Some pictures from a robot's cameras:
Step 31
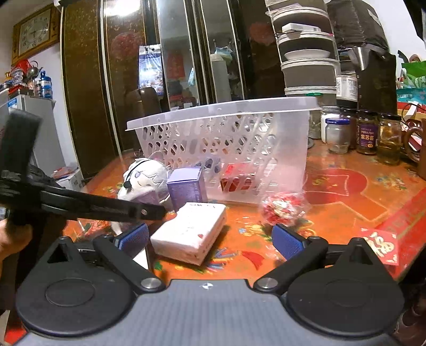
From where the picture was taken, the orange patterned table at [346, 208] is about twenty-one centimetres away.
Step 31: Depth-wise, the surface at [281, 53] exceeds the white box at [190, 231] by forty-four centimetres.
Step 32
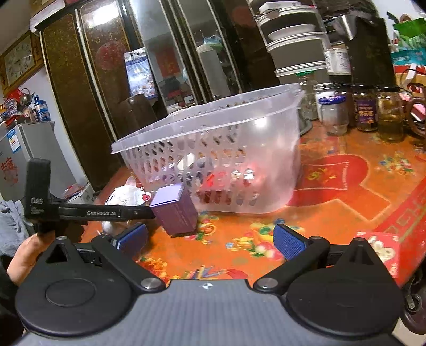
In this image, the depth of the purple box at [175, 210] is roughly twenty-three centimetres.
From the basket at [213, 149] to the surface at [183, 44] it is one hundred twenty-five centimetres.
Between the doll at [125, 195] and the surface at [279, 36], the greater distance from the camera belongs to the surface at [279, 36].
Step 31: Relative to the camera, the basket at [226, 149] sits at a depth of twenty-three centimetres.
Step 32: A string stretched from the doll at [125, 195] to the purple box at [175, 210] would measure ten centimetres.
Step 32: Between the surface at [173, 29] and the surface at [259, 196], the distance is one hundred thirty-four centimetres.
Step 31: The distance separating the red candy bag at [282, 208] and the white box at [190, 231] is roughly nine centimetres.
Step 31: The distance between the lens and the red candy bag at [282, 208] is eighteen centimetres.
